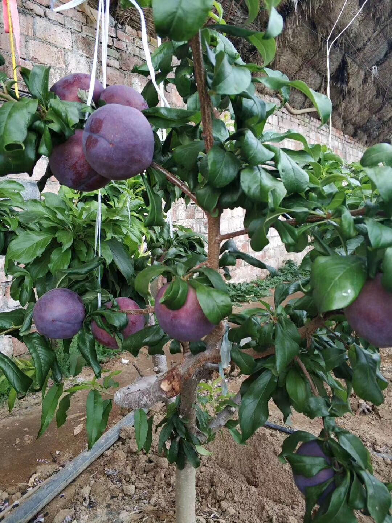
lens-to-brown branch seen at column 294, row 223 distance (cm):
47.9
lens-to-purple plum seen at column 118, row 141 distance (cm):
42.7
lens-to-glossy green leaf seen at column 256, row 403 distance (cm):
53.7
lens-to-green leaf seen at column 306, row 91 distance (cm):
43.7
lens-to-red brick seen at column 45, row 54 distance (cm):
188.0
lens-to-point at column 255, row 148 distance (cm):
42.7
